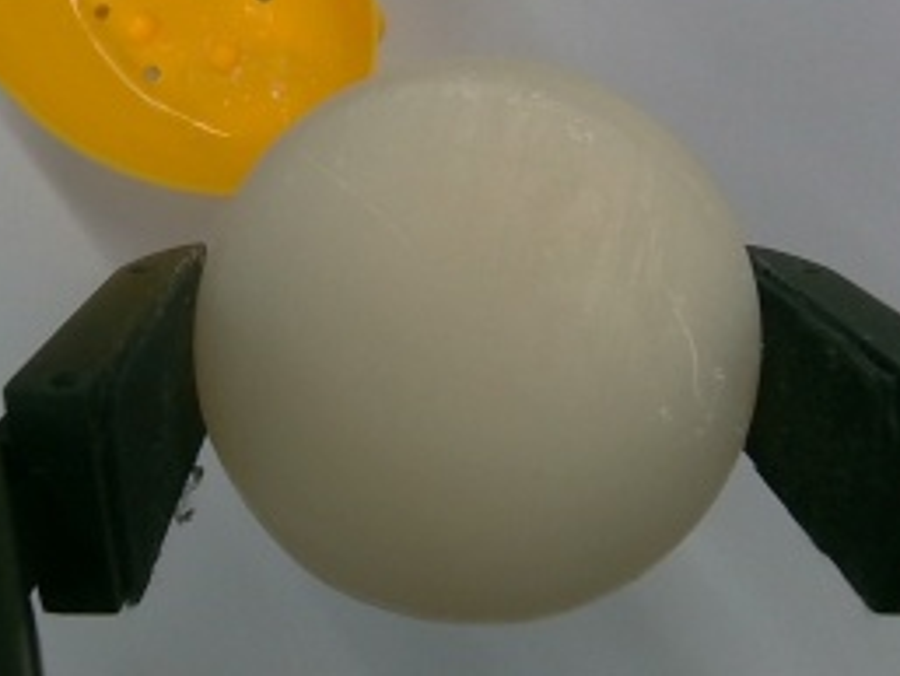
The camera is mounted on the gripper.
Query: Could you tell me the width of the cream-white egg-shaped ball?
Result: 63 millimetres
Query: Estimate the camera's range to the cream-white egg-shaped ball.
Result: 79 millimetres
